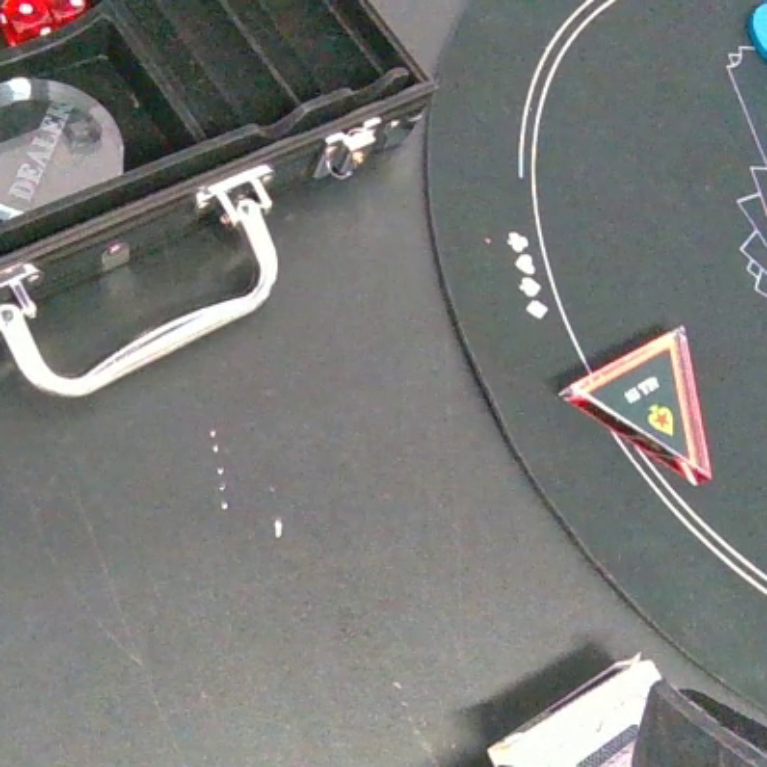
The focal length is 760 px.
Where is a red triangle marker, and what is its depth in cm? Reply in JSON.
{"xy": [642, 394], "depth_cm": 31.3}
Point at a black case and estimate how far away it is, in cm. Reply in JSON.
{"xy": [239, 101], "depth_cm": 30.5}
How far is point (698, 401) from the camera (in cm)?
32.6
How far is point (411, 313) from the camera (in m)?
0.308
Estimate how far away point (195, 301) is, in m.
0.287
